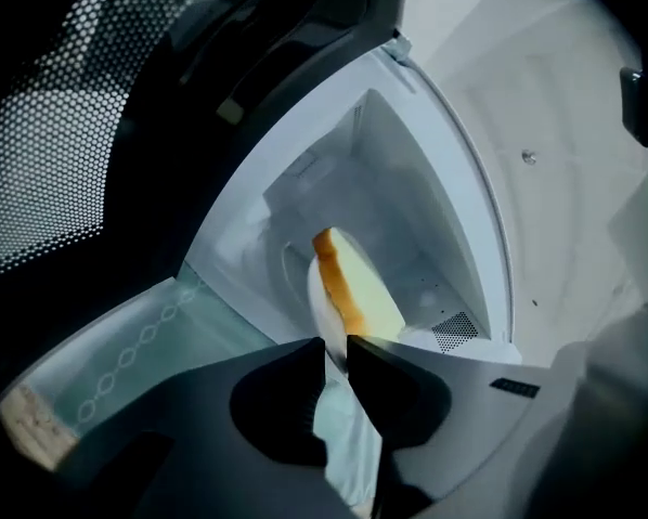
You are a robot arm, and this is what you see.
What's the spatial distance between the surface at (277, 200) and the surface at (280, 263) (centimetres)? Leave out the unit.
11.0

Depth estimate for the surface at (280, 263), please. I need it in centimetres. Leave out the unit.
19.6

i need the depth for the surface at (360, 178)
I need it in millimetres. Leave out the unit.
318

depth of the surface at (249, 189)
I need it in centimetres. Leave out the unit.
10.0

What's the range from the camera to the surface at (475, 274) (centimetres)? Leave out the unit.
10.8

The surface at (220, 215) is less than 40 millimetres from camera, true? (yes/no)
no

